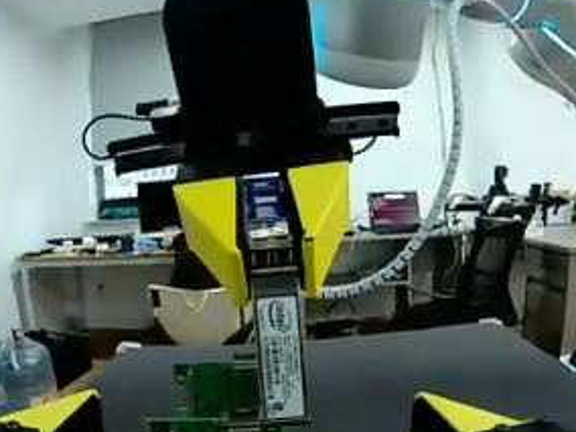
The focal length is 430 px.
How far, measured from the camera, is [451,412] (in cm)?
8.6

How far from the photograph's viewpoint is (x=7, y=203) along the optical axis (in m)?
2.351

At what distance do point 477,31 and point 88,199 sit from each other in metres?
3.471

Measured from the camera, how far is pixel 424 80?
3067 millimetres

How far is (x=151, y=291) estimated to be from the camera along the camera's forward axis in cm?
180.2

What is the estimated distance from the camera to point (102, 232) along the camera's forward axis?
129.13 inches

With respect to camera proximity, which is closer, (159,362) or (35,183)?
(159,362)

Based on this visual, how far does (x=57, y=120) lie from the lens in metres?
2.964

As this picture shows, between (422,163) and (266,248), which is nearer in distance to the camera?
(266,248)

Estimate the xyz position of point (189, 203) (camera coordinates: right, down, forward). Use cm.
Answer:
(-3.0, -0.4, 13.0)

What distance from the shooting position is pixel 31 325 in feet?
8.054

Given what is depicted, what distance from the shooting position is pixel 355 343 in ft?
2.232

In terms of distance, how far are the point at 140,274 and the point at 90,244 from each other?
62.4 cm

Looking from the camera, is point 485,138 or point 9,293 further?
point 485,138

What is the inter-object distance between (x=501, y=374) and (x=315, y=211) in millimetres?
518

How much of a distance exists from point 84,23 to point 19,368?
270.2 cm

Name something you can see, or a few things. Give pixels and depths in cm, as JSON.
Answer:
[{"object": "slim optical module", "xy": [280, 347], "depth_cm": 11.5}]

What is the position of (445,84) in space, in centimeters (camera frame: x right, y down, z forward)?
(122.3, -102.6, 304.7)
